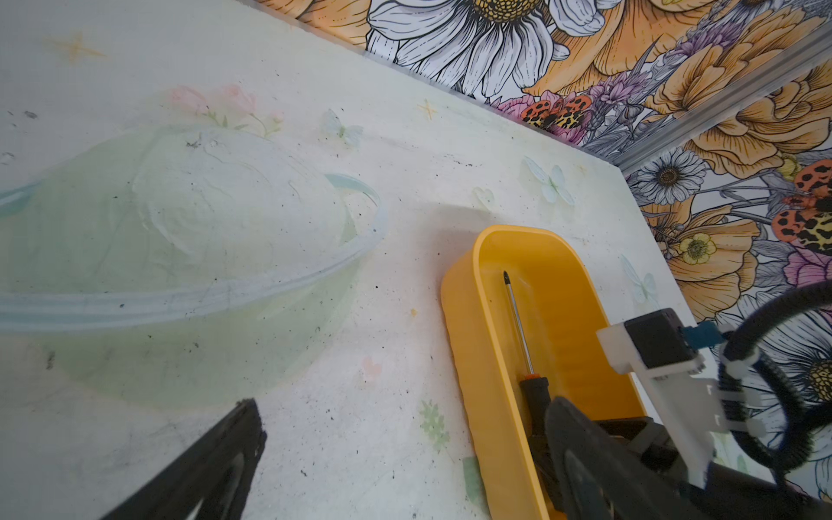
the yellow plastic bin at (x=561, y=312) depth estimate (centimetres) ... 32.3
